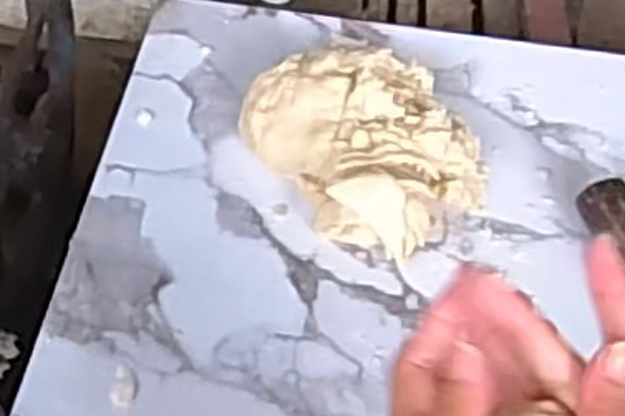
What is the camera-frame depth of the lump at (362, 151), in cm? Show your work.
Opposite edges: (295, 54), (430, 244)
True span across the view ≈ 15.0 cm
Apparent span = √((430 - 295)² + (244 - 54)²) = 233 px
Focal length ≈ 1030 px
Depth = focal length × true span / apparent span = 1030 × 15.0 / 233 = 66.3 cm
